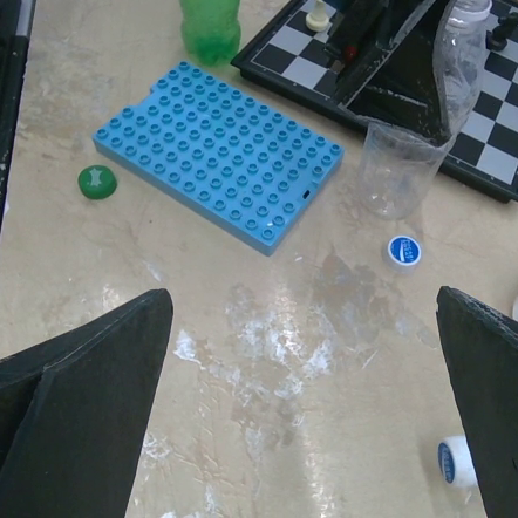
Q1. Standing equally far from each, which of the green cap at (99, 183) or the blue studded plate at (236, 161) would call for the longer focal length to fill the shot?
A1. The green cap

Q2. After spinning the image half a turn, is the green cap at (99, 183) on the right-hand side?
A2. Yes

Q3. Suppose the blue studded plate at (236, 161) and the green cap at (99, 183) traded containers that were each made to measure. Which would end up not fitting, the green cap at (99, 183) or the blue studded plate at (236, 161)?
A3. The blue studded plate

